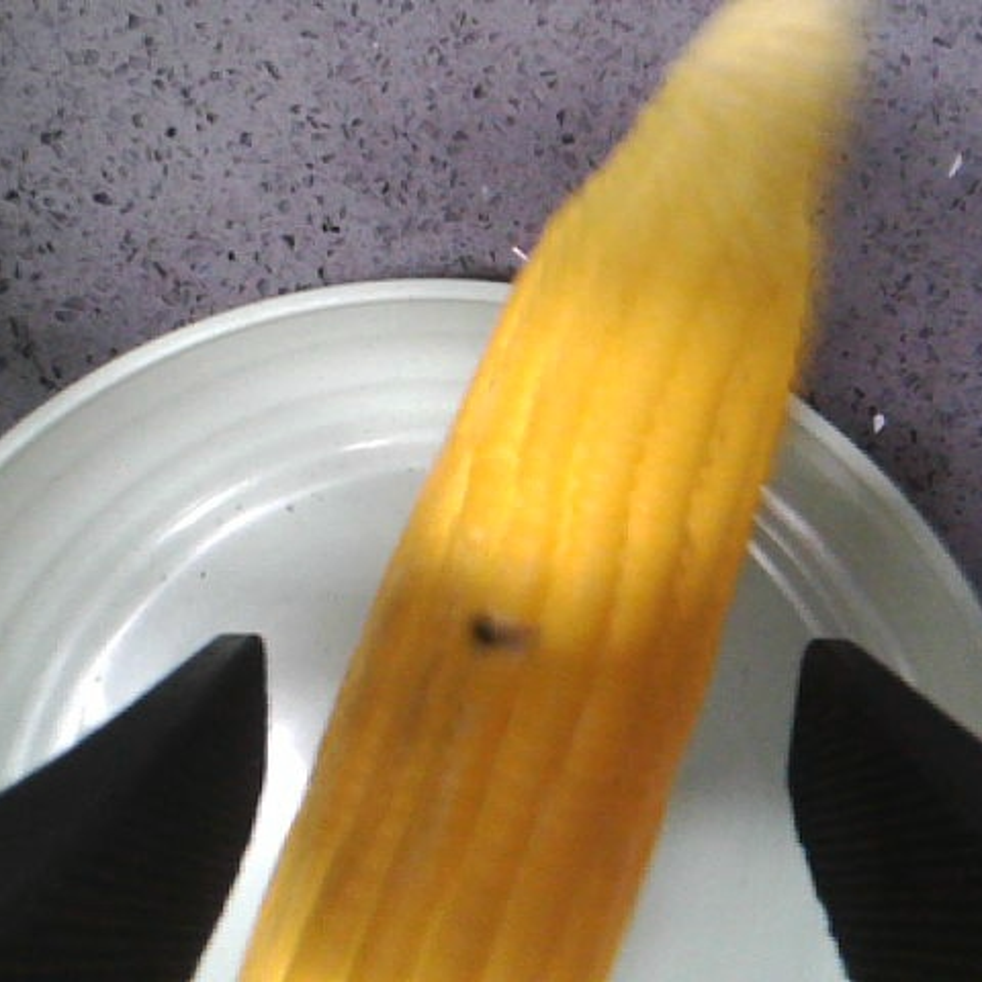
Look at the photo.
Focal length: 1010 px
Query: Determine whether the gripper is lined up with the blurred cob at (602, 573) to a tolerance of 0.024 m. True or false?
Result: True.
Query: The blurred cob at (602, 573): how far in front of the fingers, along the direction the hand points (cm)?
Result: Approx. 2.2 cm.
